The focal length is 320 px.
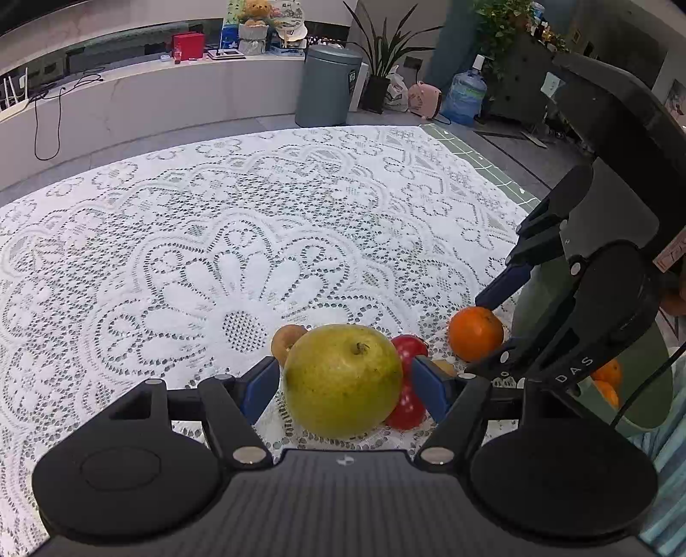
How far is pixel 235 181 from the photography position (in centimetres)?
31.5

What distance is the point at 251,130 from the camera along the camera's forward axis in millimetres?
1256

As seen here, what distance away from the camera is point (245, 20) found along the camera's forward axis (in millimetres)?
1063

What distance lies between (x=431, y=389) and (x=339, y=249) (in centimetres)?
18.8

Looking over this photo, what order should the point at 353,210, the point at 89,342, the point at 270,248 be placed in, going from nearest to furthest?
1. the point at 89,342
2. the point at 270,248
3. the point at 353,210

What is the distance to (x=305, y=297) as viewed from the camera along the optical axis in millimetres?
240

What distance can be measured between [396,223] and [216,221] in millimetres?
179

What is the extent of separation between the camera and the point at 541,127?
2.806 m

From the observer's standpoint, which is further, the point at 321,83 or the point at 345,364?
the point at 321,83

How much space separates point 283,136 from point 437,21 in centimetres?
214.0

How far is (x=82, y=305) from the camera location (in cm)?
18.4

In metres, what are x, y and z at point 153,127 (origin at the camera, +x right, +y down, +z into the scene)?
(-0.811, -0.675, 1.060)

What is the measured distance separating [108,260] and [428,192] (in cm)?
36.3

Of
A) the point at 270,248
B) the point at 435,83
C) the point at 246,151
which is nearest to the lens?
the point at 270,248

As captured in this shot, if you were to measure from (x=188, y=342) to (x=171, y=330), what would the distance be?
0.053ft

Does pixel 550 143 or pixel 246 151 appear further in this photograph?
pixel 550 143

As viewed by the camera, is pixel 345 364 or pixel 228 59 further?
pixel 228 59

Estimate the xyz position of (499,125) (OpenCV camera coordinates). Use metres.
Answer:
(1.436, -1.492, 2.448)

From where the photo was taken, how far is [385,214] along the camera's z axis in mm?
332

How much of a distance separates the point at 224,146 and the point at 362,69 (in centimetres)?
146.2

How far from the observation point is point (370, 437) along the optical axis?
0.597ft

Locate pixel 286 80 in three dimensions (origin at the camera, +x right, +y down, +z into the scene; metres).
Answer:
(-0.272, -0.958, 1.254)

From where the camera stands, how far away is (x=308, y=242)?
27.9 centimetres
